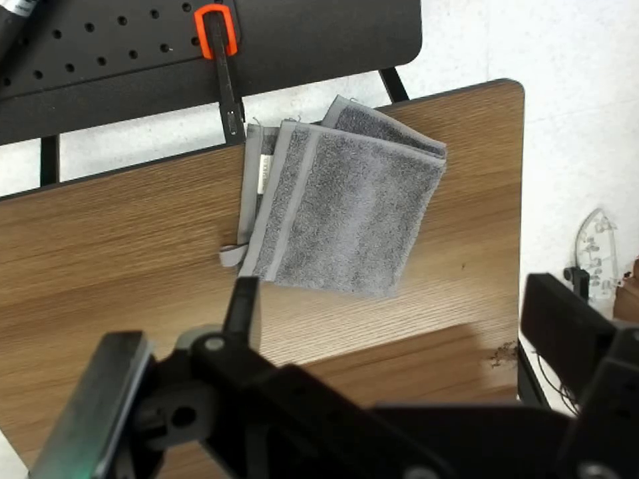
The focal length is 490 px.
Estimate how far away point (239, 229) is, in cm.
48.2
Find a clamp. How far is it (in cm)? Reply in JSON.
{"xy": [226, 87], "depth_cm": 38.7}
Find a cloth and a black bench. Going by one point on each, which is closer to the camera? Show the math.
Cloth: pixel (351, 213), depth ≈ 46.2 cm
Black bench: pixel (325, 33), depth ≈ 41.4 cm
Compare the depths: 41.4 < 46.2
Closer: black bench
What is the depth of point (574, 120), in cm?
119.2
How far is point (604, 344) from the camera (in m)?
0.124
